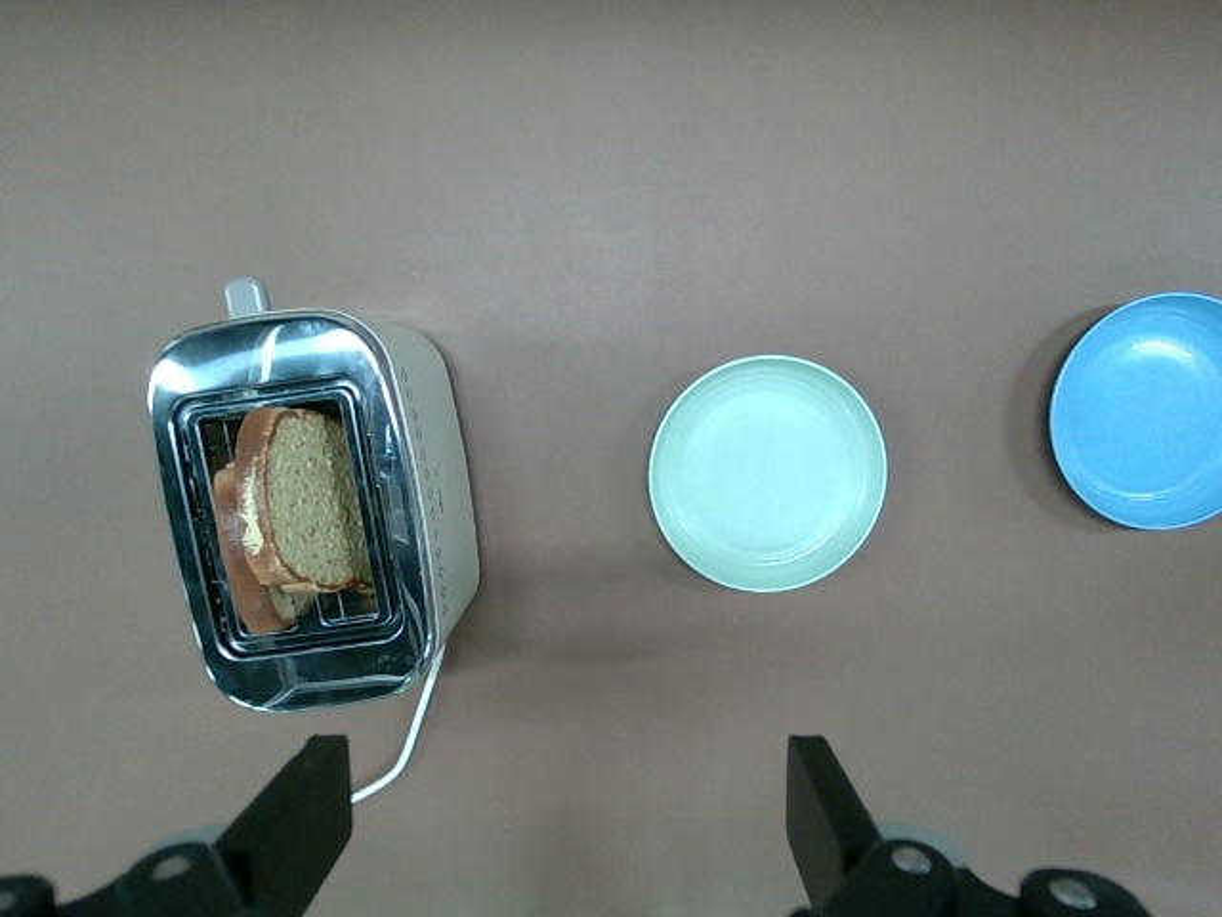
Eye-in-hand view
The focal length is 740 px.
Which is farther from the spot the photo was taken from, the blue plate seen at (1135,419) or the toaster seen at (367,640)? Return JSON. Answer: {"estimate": "blue plate"}
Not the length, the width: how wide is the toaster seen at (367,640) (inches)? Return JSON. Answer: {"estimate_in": 8.1}
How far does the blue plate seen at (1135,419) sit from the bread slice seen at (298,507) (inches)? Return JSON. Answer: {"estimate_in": 26.1}
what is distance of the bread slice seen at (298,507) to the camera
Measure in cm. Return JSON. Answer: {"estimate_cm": 42.0}
